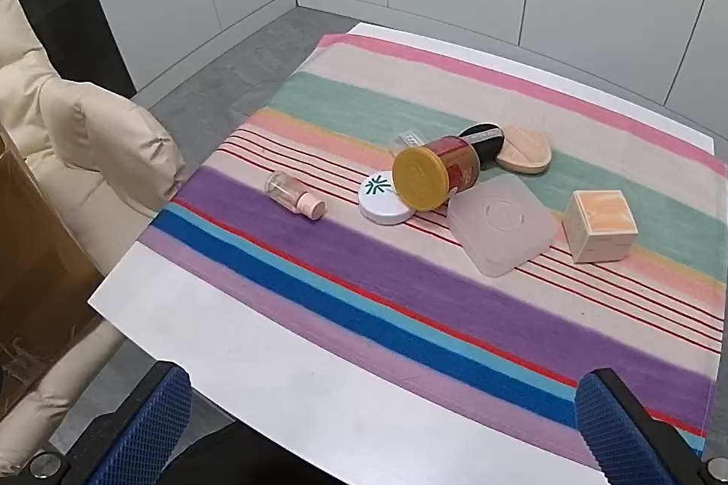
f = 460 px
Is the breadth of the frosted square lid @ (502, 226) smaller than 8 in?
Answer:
Yep
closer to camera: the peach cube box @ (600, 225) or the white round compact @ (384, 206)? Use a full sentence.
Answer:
Between the peach cube box @ (600, 225) and the white round compact @ (384, 206), the one closer to the camera is the peach cube box.
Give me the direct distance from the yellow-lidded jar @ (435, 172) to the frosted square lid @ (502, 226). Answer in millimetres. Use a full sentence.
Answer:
As the crow flies, the yellow-lidded jar @ (435, 172) to the frosted square lid @ (502, 226) is 76 mm.
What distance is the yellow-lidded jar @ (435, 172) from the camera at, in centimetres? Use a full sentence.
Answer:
In camera coordinates, the yellow-lidded jar @ (435, 172) has a depth of 38.0 cm.
